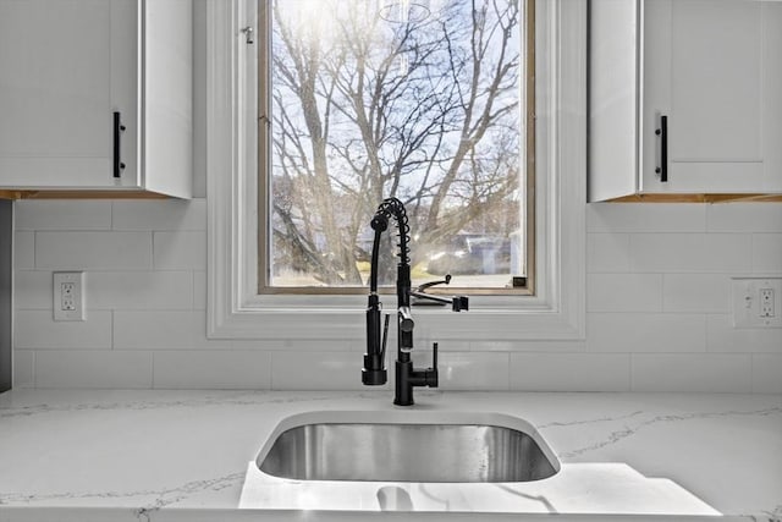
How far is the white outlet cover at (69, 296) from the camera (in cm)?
163.9
